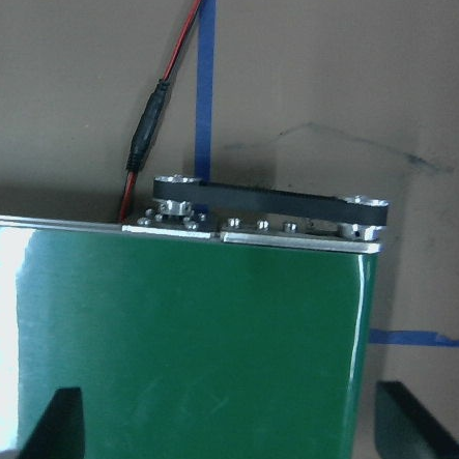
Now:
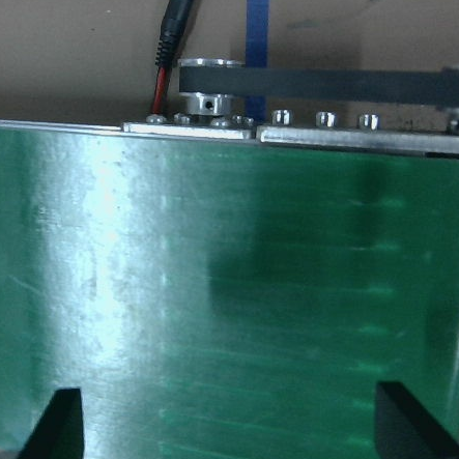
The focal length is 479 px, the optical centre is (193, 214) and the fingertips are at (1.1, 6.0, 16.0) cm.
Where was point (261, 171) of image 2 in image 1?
[223, 261]
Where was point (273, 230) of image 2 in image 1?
[231, 303]
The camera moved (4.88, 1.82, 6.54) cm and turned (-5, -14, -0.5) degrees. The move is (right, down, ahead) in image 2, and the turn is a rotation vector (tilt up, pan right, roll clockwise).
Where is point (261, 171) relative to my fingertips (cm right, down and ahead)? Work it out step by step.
Same point in image 1: (223, 261)
Lens distortion: small
Corrected for the turn = (223, 261) rotated by (5, 14, 0.5) degrees = (344, 221)
Shift in x = 344 - 261 = 83 px
Pixels from centre = 344 - 193 = 151 px
Depth = (focal length · move right - pixels from centre · move ahead) / shift = (479 · 4.88 - 151 · 6.54) / 83 = (2337.52 - 987.54) / 83 = 1349.98 / 83 = 16.3 cm
Right of the camera = (x - centre x) · depth / focal length = (261 - 193) · 16.3 / 479 = 2.3 cm
Down from the camera = (y - centre y) · depth / focal length = (171 - 214) · 16.3 / 479 = -1.5 cm
Offset = (right, down, depth) - fingertips = (2.3, -1.5, 16.3) - (1.1, 6.0, 16.0) = (1.2, -7.5, 0.3) cm
Between the fingers? no
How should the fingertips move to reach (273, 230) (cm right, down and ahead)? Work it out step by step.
Same point in image 1: (231, 303)
Lens distortion: small
Corrected for the turn = (231, 303) rotated by (5, 14, 0.5) degrees = (352, 264)
Shift in x = 352 - 273 = 79 px
Pixels from centre = 352 - 193 = 159 px
Depth = (focal length · move right - pixels from centre · move ahead) / shift = (479 · 4.88 - 159 · 6.54) / 79 = (2337.52 - 1039.86) / 79 = 1297.66 / 79 = 16.4 cm
Right of the camera = (x - centre x) · depth / focal length = (273 - 193) · 16.4 / 479 = 2.7 cm
Down from the camera = (y - centre y) · depth / focal length = (230 - 214) · 16.4 / 479 = 0.5 cm
Offset = (right, down, depth) - fingertips = (2.7, 0.5, 16.4) - (1.1, 6.0, 16.0) = (1.6, -5.5, 0.4) cm
Between the fingers? no
